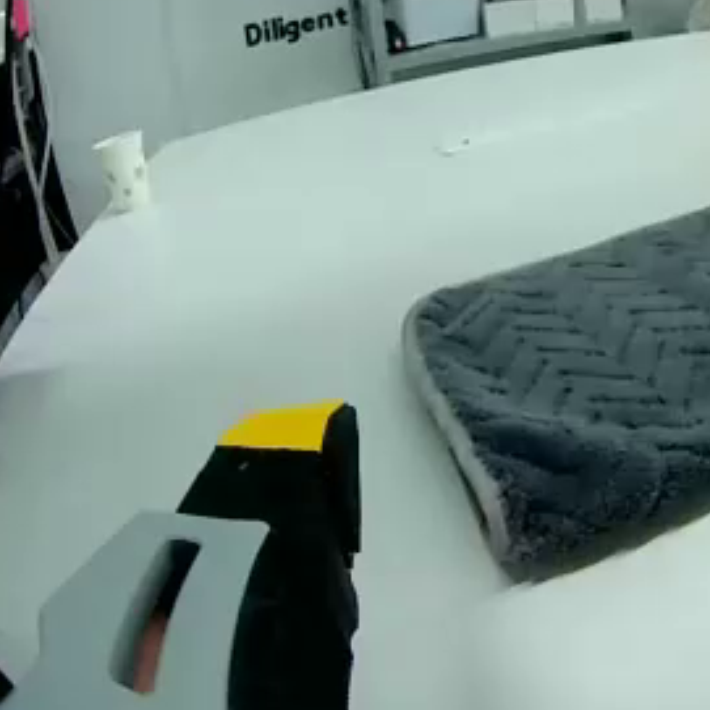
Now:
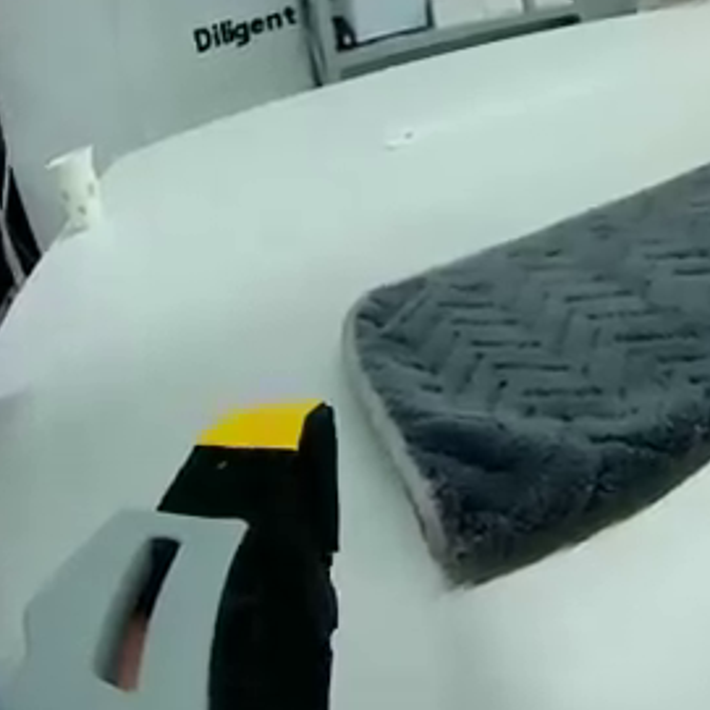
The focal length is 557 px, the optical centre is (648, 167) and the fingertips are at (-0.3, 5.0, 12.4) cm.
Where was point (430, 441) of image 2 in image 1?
[498, 442]
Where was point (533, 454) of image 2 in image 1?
[600, 459]
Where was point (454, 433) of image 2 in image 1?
[522, 436]
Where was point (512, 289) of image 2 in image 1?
[575, 298]
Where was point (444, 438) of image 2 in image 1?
[511, 440]
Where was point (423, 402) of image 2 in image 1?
[489, 403]
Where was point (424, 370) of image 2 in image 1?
[487, 373]
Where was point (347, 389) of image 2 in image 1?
[407, 387]
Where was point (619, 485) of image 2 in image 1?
[682, 493]
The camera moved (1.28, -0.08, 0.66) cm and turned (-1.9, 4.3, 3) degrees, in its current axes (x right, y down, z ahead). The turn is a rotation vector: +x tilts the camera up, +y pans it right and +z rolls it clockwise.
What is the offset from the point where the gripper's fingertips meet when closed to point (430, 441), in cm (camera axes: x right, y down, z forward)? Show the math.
Match in image 1: (498, 442)
Lens distortion: too large to triangulate
Depth by eye ≈ 14.7 cm
Right of the camera ≈ -6.7 cm
Down from the camera ≈ 8.4 cm
From the fingertips = (right, down, depth) - fingertips = (-6.7, 8.4, 14.7) - (-0.3, 5.0, 12.4) = (-6.4, 3.4, 2.3) cm
Would closing now pinch that exact spot? no
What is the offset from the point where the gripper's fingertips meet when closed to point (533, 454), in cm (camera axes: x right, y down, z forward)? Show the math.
Match in image 1: (600, 459)
Lens distortion: too large to triangulate
Depth by eye ≈ 14.7 cm
Right of the camera ≈ -3.4 cm
Down from the camera ≈ 8.5 cm
From the fingertips = (right, down, depth) - fingertips = (-3.4, 8.5, 14.7) - (-0.3, 5.0, 12.4) = (-3.1, 3.5, 2.3) cm
Would closing now pinch that exact spot? no
